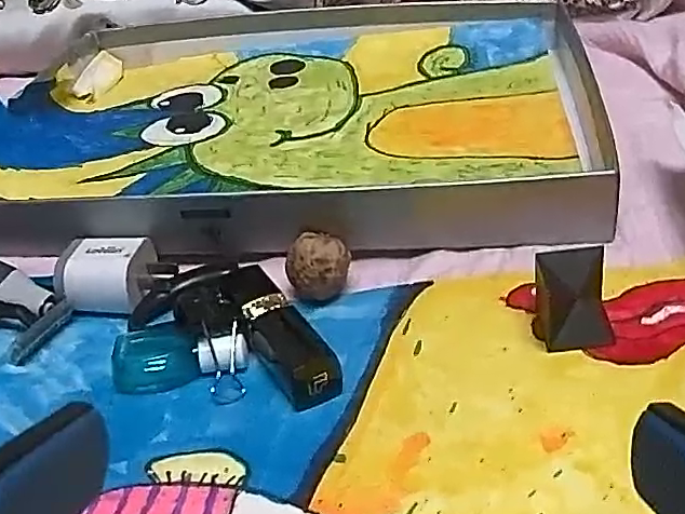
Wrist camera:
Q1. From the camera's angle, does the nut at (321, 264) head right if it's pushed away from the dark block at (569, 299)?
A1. No

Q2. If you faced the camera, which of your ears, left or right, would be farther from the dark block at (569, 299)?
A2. Right

